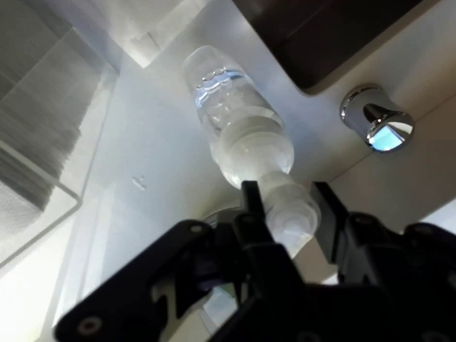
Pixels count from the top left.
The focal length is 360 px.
[request] The small chrome knob at (x=373, y=116) — depth?
A. 30.0 cm B. 64.5 cm
[reply] A
[request] Measured side to side, is the small chrome knob at (x=373, y=116) larger than 5.1 cm?
A. Yes B. No
[reply] B
[request] real length of the small chrome knob at (x=373, y=116)?
A. 21.2 cm B. 6.8 cm C. 12.1 cm D. 37.4 cm
[reply] B
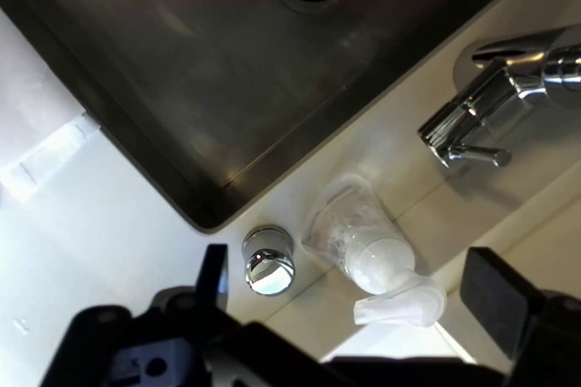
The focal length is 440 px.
[request] The small chrome knob at (x=266, y=249) — depth?
A. 12.7 cm B. 57.3 cm C. 34.7 cm D. 21.0 cm
[reply] C
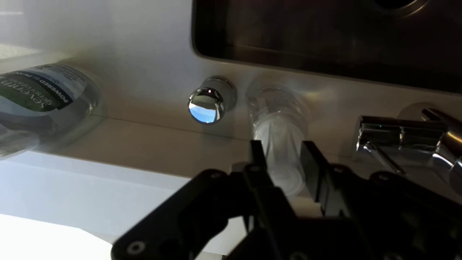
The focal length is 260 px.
[request] The small chrome knob at (x=212, y=99) — depth?
A. 27.2 cm B. 40.1 cm C. 87.0 cm D. 59.1 cm
[reply] A
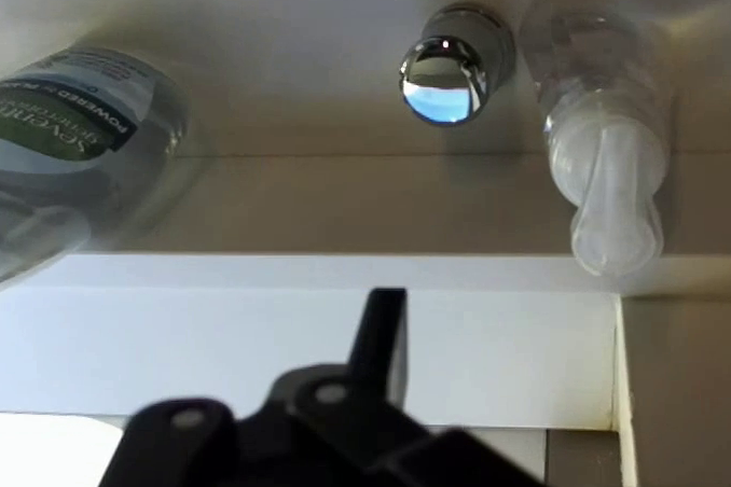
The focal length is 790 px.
[request] The small chrome knob at (x=460, y=59) — depth?
A. 19.4 cm B. 11.1 cm C. 6.4 cm D. 33.7 cm
[reply] D
